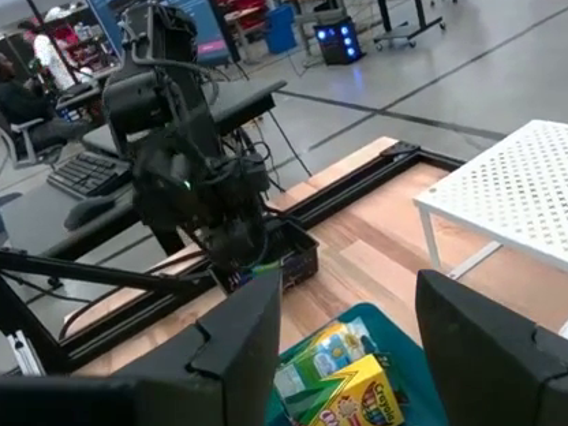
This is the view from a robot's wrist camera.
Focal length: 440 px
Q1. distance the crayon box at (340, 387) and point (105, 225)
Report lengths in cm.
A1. Approximately 79.8 cm.

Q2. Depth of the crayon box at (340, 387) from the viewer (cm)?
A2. Maybe 41.3 cm.

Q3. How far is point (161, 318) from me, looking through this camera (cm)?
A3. Looks like 74.6 cm.

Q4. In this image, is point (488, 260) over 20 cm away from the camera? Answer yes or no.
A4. Yes.

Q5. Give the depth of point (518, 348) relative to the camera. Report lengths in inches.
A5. It's 2.5 in away.

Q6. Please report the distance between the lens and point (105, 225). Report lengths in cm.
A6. 104.9 cm, roughly.

